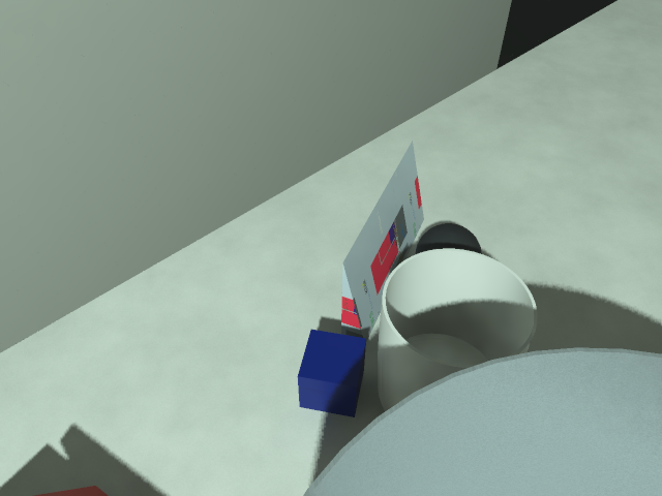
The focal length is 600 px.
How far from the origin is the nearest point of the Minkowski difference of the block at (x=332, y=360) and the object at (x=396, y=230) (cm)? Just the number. 2
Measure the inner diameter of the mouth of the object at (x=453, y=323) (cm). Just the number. 7
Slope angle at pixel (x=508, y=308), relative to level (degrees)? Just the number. 89
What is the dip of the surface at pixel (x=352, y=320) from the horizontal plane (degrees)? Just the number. 90
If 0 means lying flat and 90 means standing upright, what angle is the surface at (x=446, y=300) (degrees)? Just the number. 89
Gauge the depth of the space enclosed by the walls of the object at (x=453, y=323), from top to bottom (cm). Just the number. 7
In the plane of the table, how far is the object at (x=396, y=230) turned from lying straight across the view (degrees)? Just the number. 67
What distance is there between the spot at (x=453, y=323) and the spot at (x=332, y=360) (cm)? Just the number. 8
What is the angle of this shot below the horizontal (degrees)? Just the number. 45
